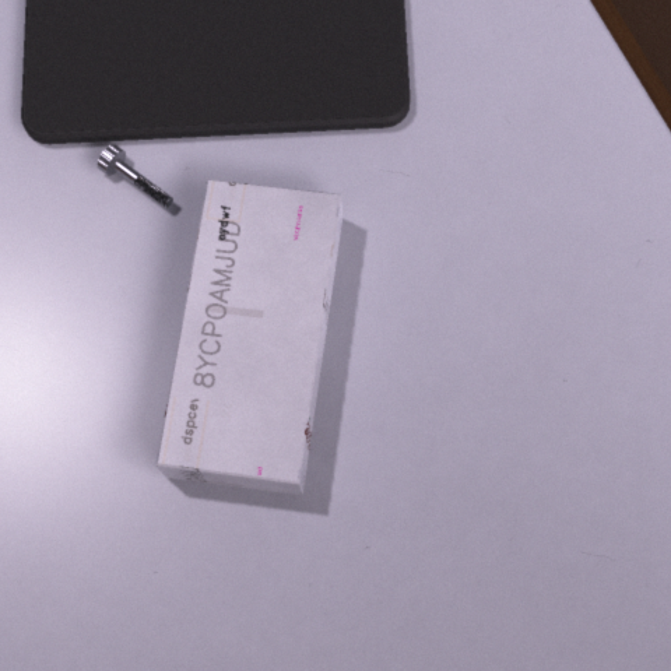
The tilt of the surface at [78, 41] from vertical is 90 degrees.
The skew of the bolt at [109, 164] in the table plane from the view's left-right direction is 38 degrees.
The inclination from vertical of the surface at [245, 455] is 90 degrees.
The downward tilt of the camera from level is 73 degrees.
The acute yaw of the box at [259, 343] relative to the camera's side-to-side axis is 82 degrees.
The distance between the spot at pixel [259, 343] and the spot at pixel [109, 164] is 10 cm.
